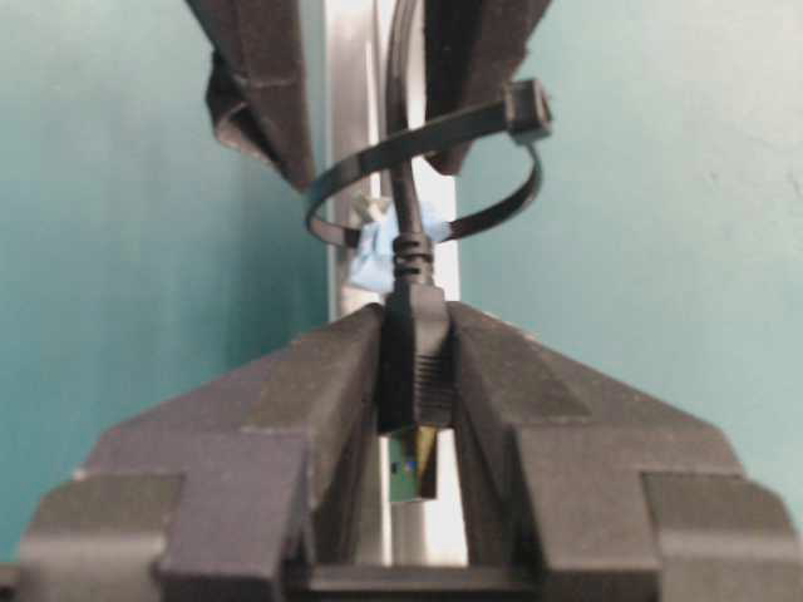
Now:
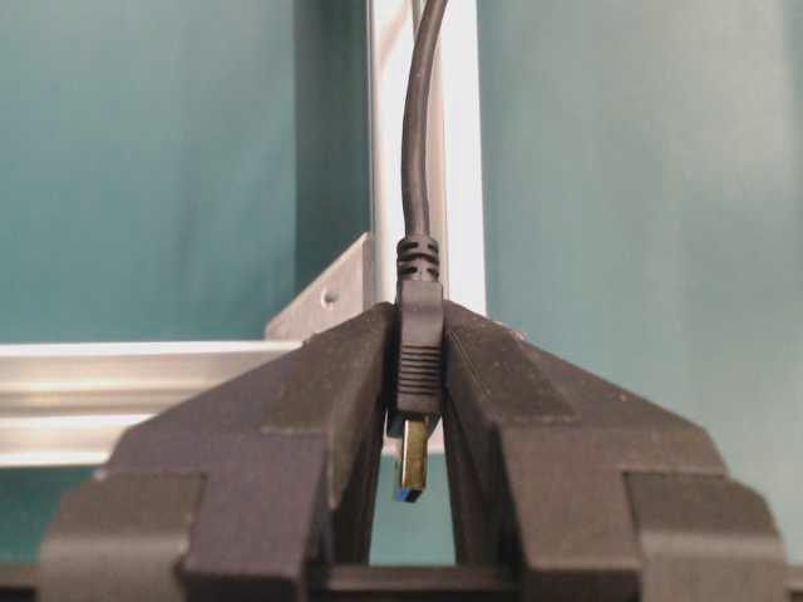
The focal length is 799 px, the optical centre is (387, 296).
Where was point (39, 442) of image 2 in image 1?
out of view
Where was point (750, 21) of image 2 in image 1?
[795, 310]
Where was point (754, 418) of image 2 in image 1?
out of view
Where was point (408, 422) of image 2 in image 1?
moved
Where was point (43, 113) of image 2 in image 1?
out of view
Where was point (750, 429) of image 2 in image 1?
out of view
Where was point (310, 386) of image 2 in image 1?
on the gripper
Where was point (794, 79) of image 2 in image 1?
out of view
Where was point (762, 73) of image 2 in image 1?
out of view
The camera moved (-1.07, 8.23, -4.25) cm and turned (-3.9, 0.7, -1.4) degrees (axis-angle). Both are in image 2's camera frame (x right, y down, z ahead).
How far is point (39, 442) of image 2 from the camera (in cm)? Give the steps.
In image 1: out of view, so can't triangulate
Depth ≈ 19.7 cm
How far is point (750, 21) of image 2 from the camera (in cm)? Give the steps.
In image 1: (795, 310)
Lens distortion: small
Without the rotation = (795, 310) rotated by (3.9, -0.7, 1.4) degrees = (783, 265)
Shift in y = 265 - 21 = 244 px
Pixels from centre = 265 - 296 = -31 px
Depth = (focal length * move down - pixels from centre * move ahead) / shift = (799 * 8.23 - (-31) * (-4.25)) / 244 = (6575.77 - 131.75) / 244 = 6444.02 / 244 = 26.4 cm
